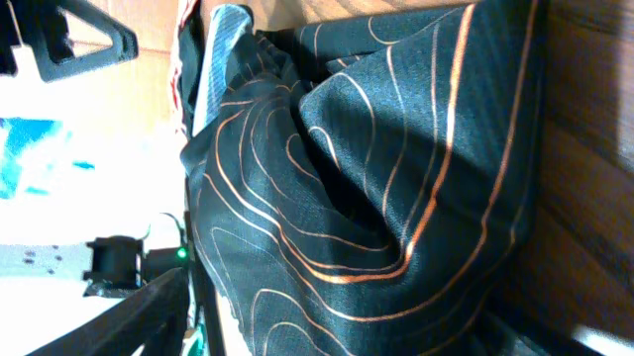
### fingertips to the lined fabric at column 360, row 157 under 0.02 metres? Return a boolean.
False

